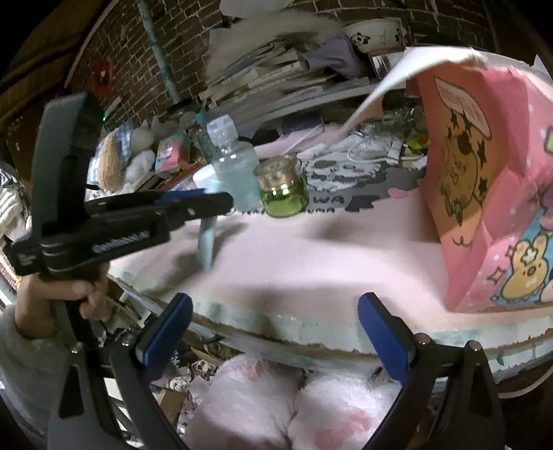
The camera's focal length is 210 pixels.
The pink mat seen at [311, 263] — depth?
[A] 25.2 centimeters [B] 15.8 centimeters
[B]

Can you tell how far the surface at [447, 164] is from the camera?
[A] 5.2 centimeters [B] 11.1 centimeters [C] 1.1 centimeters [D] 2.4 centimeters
[B]

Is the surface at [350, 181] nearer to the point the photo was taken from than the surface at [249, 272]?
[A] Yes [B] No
[B]

